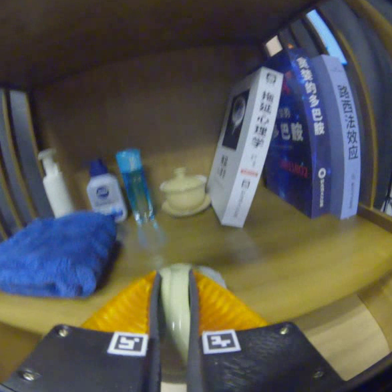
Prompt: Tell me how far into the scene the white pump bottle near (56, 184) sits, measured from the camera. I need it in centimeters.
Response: Estimated at 37.4 cm.

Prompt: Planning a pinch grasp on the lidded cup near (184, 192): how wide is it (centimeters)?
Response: It's about 7.4 cm across.

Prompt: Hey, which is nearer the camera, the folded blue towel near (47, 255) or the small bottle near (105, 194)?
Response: The folded blue towel is closer.

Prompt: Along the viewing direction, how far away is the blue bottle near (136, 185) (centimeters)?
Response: It's about 36.8 cm away.

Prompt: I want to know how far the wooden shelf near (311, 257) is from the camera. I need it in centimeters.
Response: Depth: 19.5 cm.

